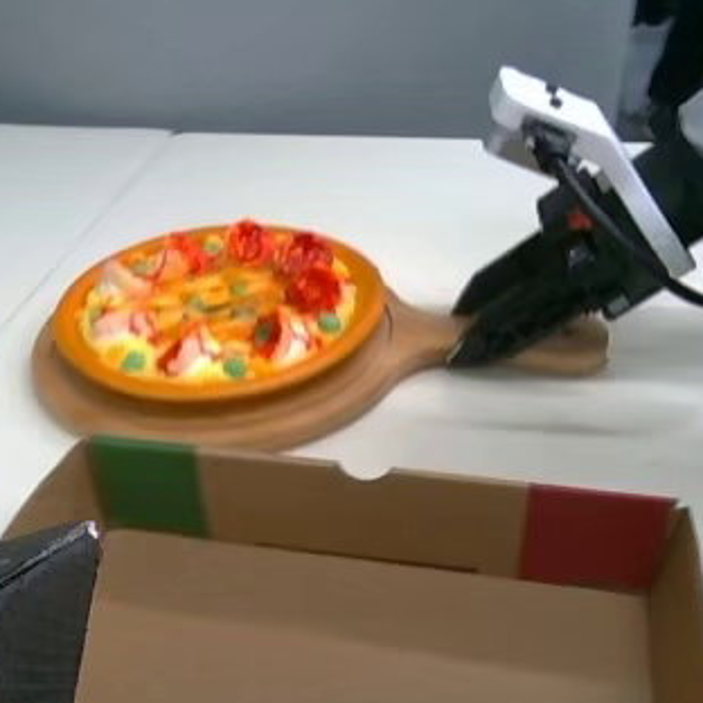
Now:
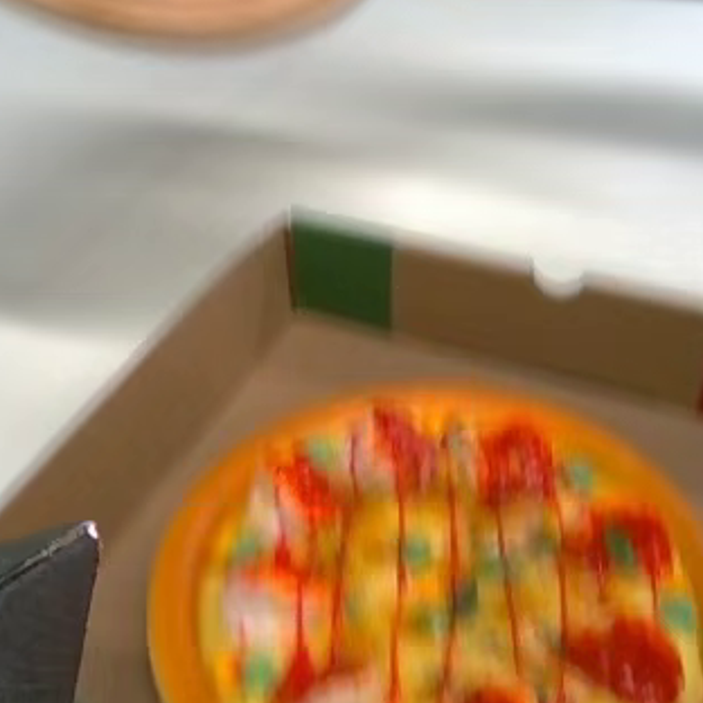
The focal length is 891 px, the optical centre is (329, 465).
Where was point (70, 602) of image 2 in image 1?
on the gripper
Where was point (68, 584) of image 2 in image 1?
on the gripper
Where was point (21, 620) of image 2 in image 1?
on the gripper
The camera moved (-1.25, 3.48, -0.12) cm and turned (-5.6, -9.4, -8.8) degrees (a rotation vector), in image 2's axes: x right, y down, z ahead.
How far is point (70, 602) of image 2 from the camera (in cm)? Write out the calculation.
Match in image 1: it moves with the camera, so can't triangulate
Depth by eye ≈ 9.2 cm
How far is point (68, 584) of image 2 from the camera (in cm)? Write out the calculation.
Match in image 1: it moves with the camera, so can't triangulate
Depth by eye ≈ 9.2 cm
